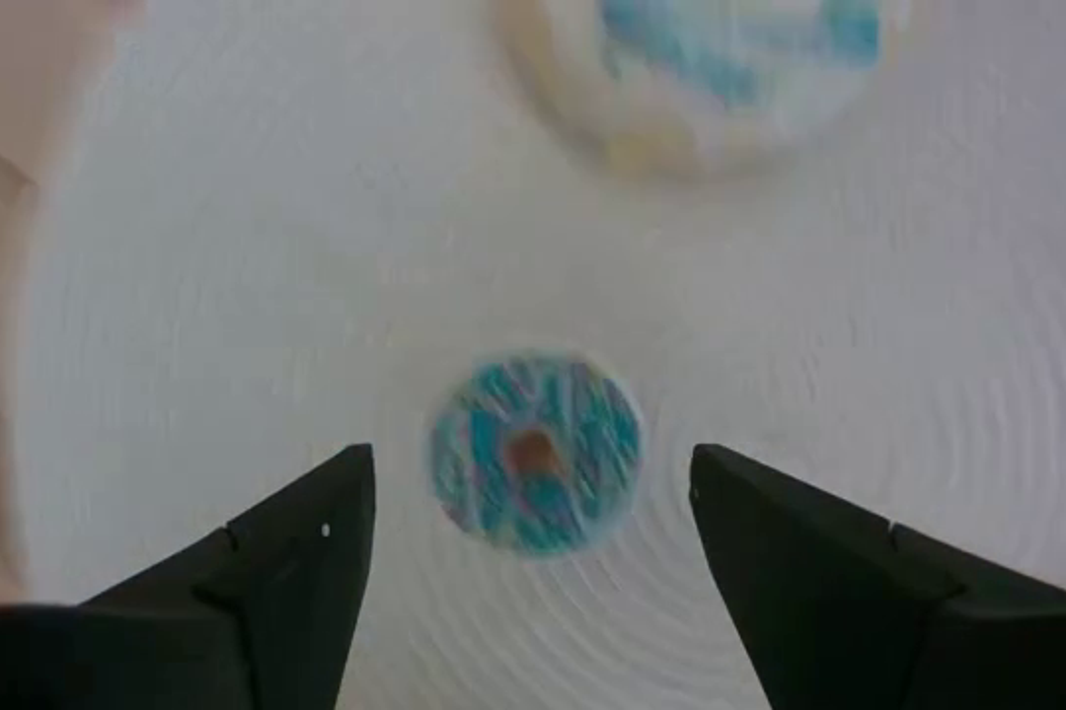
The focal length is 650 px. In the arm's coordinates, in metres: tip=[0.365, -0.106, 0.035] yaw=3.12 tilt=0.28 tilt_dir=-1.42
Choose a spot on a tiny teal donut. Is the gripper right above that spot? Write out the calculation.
Tiny teal donut: pixel (535, 452)
Where the gripper would land: (529, 425)
Gap right in the picture ≈ 0.001 m
Gap up in the picture ≈ -0.007 m
Picture right, in the arm's axes = (cos(yaw), sin(yaw)) = (cos(3.12), sin(3.12)) = (-1.000, 0.022)
Picture up, in the arm's axes = (-sin(yaw), cos(yaw)) = (-0.022, -1.000)
Move = gap right * picture right + gap up * picture up = 0.001 * (-1.000, 0.022) + (-0.007) * (-0.022, -1.000) = (-0.001, 0.007) m
Target = tip + move = (0.365, -0.106) + (-0.001, 0.007) = (0.364, -0.099) m
Length of the move = sqrt((-0.001)^2 + 0.007^2) = 0.007 m
Lined up (within 0.02 m)? 0.007 < 0.02, so yes
